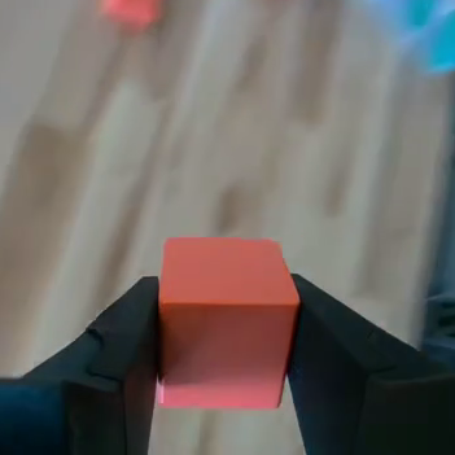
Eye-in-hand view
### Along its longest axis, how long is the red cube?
41 mm

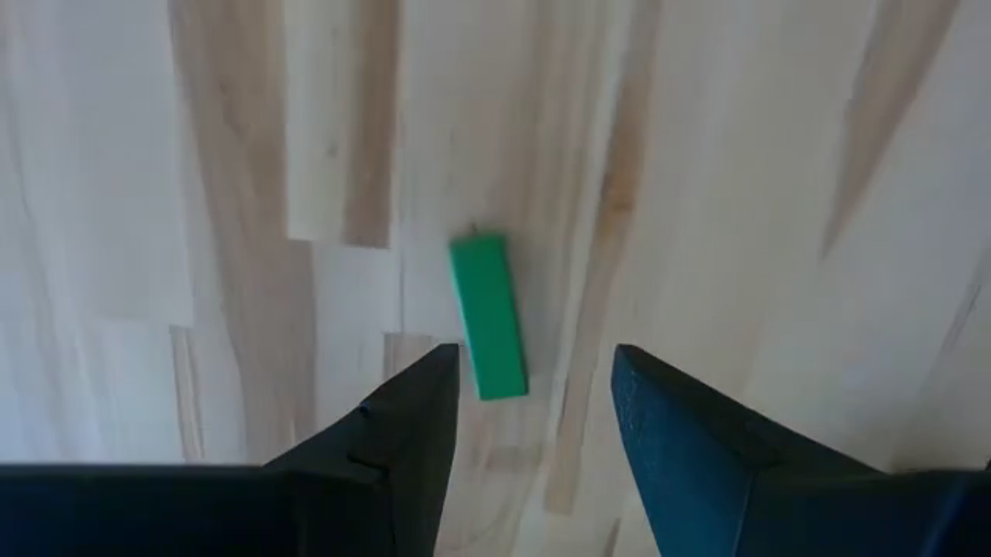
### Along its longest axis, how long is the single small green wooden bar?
80 mm

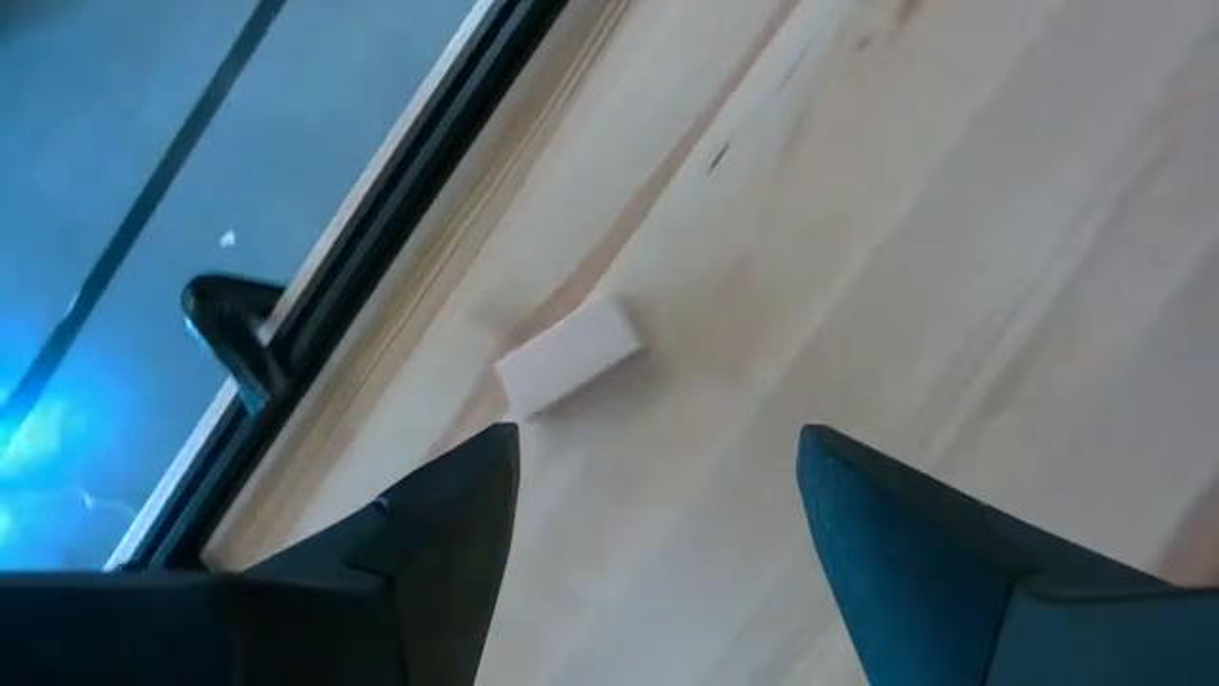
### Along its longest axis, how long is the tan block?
64 mm

